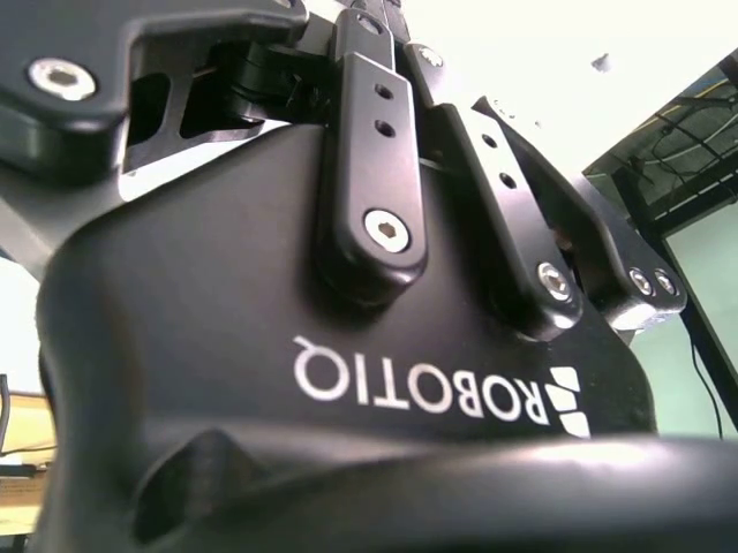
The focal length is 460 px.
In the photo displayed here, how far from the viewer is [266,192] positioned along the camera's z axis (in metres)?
0.078

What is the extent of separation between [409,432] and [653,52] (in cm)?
18.9

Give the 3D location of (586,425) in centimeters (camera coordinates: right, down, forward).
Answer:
(3.8, 2.6, 7.8)

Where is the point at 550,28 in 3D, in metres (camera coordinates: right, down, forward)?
(0.070, -0.093, 0.171)

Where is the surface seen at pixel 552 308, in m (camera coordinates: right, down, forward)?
(0.033, 0.006, 0.080)

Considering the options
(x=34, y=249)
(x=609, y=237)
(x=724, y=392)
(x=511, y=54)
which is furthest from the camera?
(x=724, y=392)

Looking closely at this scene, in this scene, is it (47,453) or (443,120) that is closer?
(443,120)

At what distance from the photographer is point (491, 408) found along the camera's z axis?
71mm

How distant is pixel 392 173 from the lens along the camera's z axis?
84 mm

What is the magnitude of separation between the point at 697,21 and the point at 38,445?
1359mm

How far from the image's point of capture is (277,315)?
6.4cm

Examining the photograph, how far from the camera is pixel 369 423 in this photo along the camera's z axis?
0.200ft

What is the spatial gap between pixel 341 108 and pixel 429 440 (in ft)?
0.214

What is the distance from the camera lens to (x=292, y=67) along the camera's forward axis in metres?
0.120

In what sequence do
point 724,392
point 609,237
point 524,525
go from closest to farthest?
point 524,525 < point 609,237 < point 724,392

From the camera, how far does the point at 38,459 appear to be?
1.157 meters

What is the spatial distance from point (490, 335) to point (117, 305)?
58 mm

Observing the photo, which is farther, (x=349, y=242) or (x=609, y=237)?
(x=609, y=237)

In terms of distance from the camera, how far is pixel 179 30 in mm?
86

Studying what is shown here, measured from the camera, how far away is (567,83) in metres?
0.190

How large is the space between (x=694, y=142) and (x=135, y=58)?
1.469 m

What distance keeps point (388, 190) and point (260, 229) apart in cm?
2.3

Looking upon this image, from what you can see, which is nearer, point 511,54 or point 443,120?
point 443,120
